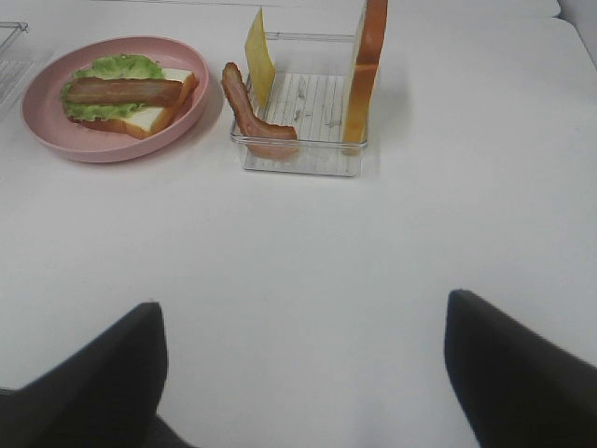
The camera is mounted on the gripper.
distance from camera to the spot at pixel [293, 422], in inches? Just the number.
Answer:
12.7
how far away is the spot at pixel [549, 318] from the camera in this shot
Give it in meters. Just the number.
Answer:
0.366
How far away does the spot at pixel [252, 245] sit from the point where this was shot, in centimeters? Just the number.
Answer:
41.7
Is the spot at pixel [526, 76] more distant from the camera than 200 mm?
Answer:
yes
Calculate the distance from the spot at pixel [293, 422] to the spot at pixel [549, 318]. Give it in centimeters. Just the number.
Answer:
21.2
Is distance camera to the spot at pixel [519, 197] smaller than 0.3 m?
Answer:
no
